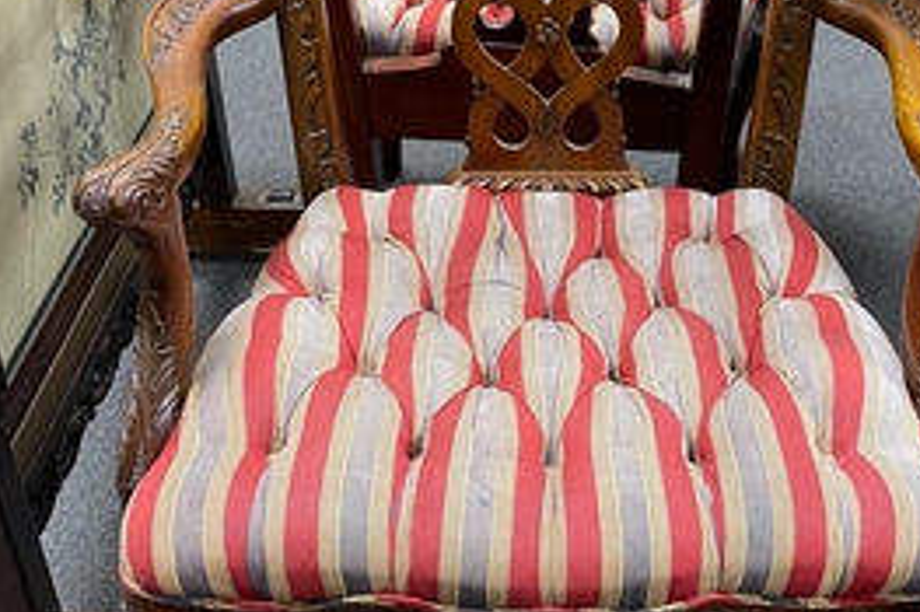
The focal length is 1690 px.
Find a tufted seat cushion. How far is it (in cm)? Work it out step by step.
Pixel: (550, 417)
Edge pixels: (187, 417), (914, 417)
Span in pixels = 914 - 187 = 727 px
Physical span ≈ 60.2 cm
Distance from the camera = focal length · physical span / span in pixels = 1690 · 60.2 / 727 = 139.9 cm
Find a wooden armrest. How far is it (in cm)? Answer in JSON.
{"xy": [162, 183], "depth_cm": 136.3}
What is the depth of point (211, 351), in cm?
146.6
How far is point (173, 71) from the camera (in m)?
1.485
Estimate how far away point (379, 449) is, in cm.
137.2
